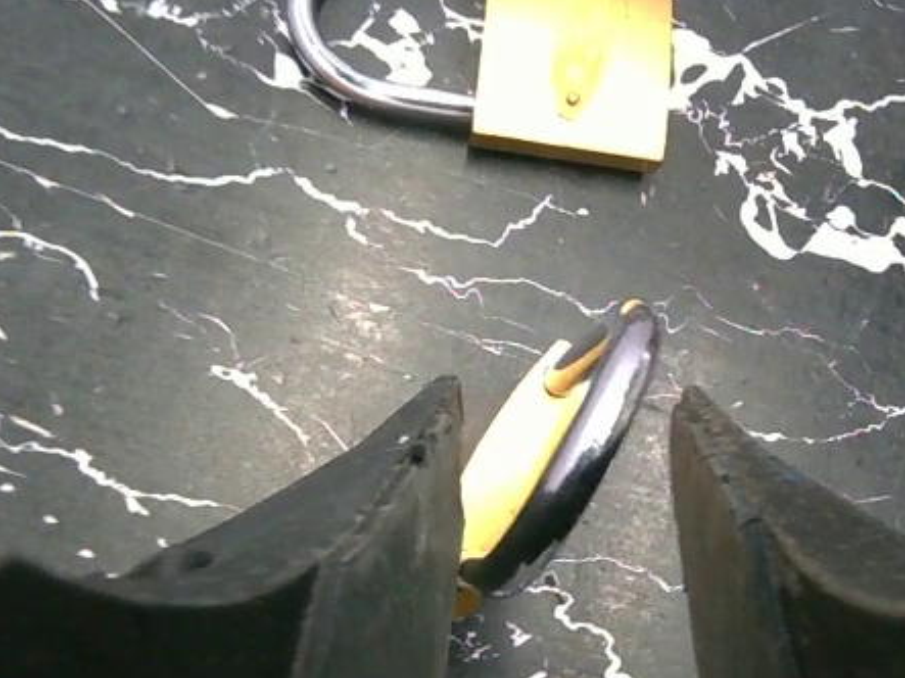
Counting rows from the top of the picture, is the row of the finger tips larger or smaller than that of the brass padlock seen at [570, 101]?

The row number is larger for the finger tips.

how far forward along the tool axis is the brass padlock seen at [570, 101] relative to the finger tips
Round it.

Around 0.10 meters to go.

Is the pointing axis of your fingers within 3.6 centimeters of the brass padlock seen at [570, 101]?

Yep.

